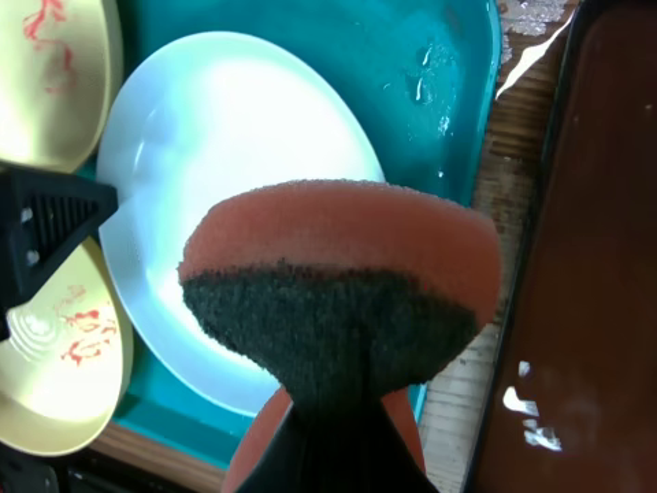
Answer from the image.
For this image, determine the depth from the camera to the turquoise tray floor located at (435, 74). About 195mm
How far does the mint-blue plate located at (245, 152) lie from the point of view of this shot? About 235mm
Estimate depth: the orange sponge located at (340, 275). About 68mm
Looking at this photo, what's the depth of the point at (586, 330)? About 200mm
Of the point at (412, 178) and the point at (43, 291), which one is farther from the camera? The point at (43, 291)
